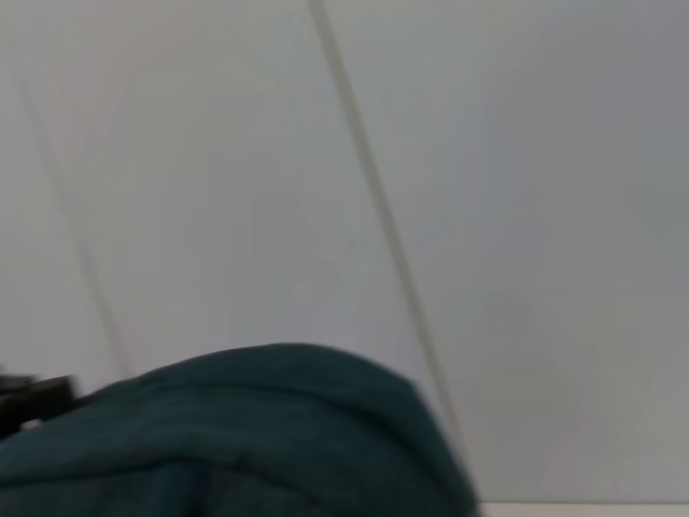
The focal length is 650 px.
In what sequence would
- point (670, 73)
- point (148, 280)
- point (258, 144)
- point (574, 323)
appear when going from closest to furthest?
point (670, 73), point (574, 323), point (258, 144), point (148, 280)

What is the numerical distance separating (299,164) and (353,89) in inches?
3.05

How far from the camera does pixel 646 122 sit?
39.6 cm

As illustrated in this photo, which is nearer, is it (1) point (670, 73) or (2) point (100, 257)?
(1) point (670, 73)

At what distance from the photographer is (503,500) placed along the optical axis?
0.51 m

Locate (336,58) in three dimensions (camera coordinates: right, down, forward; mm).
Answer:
(-11, -151, 489)

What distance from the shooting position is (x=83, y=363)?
0.74 m

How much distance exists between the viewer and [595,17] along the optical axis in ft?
1.30

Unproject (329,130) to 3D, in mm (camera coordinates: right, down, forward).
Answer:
(-17, -101, 508)

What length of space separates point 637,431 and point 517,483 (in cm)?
10.2

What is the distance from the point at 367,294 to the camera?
1.733ft

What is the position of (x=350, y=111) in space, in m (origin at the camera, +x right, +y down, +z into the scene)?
(-0.001, -0.113, 0.495)

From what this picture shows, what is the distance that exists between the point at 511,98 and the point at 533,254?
0.11m

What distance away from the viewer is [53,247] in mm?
710

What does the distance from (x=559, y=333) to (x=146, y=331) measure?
41.5cm

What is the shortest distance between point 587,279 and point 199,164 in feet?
1.12

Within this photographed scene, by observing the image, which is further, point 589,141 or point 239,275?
point 239,275

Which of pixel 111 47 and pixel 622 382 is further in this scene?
pixel 111 47

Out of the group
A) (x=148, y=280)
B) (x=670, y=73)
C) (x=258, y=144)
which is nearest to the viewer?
(x=670, y=73)

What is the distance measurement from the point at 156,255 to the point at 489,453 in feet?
1.18

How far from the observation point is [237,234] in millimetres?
581

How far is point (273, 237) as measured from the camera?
56.1cm

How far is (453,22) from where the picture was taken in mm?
440
